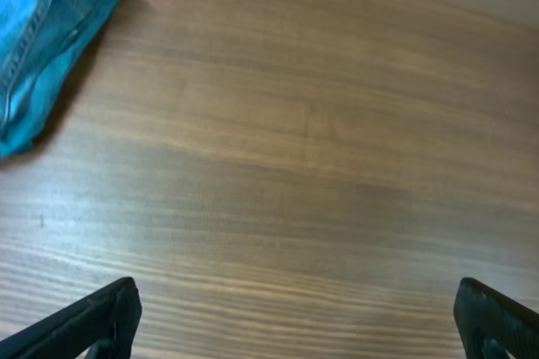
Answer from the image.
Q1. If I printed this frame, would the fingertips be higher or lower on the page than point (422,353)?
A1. higher

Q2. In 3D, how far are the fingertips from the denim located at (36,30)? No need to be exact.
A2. approximately 396 millimetres

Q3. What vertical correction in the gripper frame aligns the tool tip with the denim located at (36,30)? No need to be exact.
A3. 63 millimetres up

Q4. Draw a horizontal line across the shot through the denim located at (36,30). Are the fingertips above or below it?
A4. below

